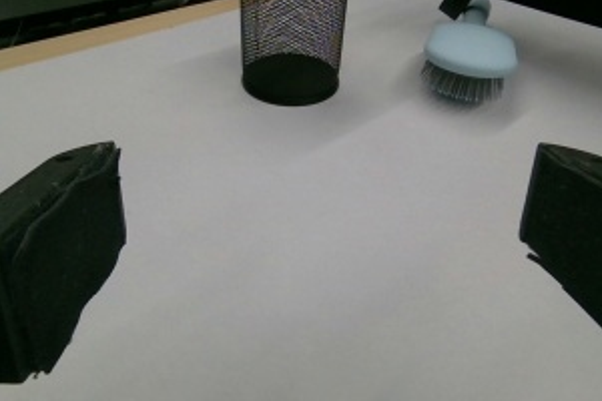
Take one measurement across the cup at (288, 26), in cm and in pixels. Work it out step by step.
Actual size ≈ 7.7 cm
Endpoints: (241, 26), (344, 26)
Size in the image = 344 - 241 = 103 px
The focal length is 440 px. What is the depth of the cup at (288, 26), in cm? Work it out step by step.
Depth = focal length × actual size / size in the image = 440 × 7.7 / 103 = 32.9 cm
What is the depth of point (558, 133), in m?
0.33
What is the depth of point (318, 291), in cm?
21.4
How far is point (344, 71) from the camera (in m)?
0.40
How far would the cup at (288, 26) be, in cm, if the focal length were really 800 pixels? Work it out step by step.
Depth = focal length × actual size / size in the image = 800 × 7.7 / 103 = 59.8 cm
